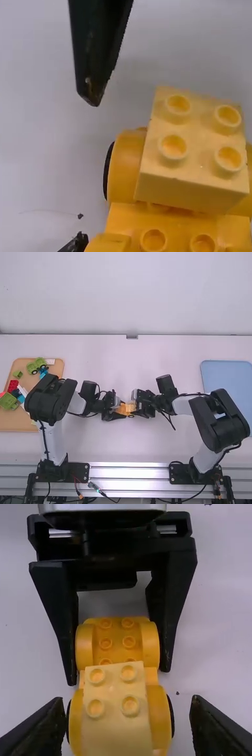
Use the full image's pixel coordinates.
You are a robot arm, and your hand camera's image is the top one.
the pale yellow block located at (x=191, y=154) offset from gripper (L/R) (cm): 0.8 to the right
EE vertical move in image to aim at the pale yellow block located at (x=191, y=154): up
